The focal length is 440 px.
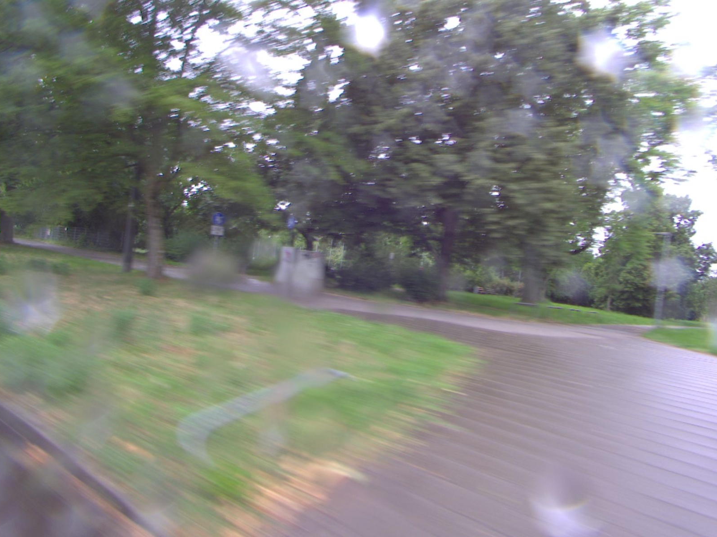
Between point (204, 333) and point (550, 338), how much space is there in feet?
26.1

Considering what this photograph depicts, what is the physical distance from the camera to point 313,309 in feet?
32.5

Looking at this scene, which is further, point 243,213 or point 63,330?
point 243,213

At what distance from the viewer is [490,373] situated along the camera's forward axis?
20.0ft

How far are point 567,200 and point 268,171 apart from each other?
49.6 ft

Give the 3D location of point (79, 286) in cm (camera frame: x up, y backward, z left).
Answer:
(-39, -992, 629)

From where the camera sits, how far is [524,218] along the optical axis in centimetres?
1182

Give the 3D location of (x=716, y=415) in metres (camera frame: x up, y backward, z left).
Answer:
(-1.62, -5.07, -4.10)

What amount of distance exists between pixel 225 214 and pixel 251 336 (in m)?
16.7

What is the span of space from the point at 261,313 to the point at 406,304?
697cm

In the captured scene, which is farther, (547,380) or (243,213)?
(243,213)

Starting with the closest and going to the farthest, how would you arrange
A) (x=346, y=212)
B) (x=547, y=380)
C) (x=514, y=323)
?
(x=547, y=380), (x=514, y=323), (x=346, y=212)

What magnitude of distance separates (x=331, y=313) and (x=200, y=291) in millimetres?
3152

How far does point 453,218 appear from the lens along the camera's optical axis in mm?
17099

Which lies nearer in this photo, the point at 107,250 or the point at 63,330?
the point at 63,330

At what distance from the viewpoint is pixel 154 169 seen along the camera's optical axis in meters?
10.8

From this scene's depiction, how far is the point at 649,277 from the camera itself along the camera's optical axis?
157 feet

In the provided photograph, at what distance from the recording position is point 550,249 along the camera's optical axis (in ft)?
47.3

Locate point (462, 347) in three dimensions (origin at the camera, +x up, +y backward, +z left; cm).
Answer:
(-122, -702, -166)

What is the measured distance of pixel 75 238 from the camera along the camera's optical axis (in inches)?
1336

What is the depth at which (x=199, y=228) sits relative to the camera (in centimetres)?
2705

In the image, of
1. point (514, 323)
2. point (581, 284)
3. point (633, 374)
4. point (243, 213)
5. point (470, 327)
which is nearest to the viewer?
point (633, 374)

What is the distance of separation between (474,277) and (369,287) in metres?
34.1
